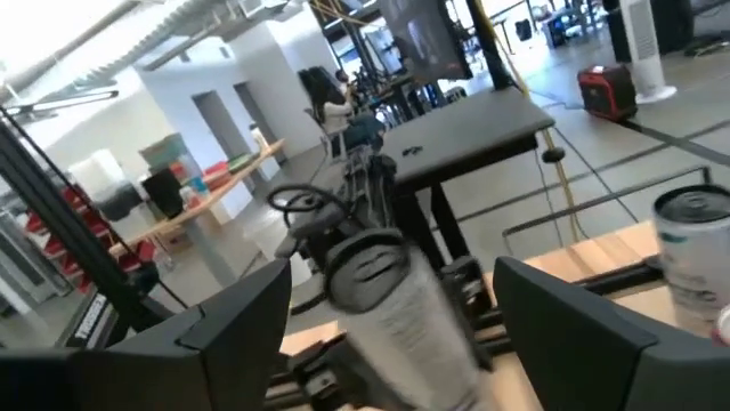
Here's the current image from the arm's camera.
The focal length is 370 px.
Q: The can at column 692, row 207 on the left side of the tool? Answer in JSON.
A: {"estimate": false}
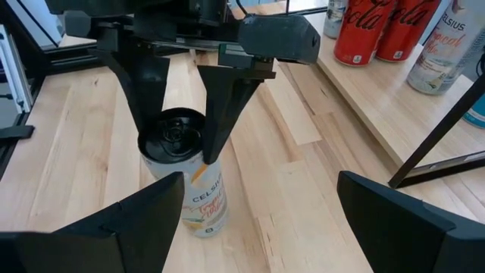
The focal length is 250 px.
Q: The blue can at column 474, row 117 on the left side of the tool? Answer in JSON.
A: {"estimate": false}
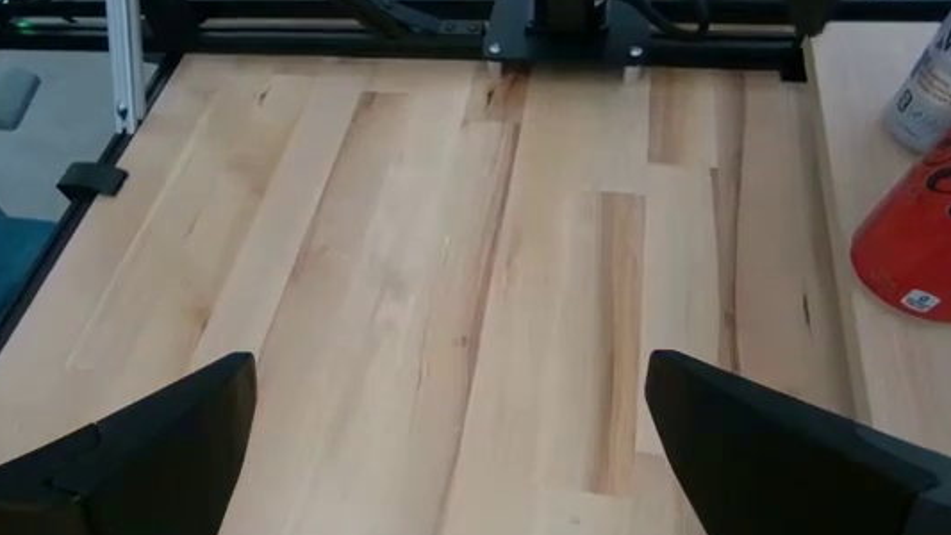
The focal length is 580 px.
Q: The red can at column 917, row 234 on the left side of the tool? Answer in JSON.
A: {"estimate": false}
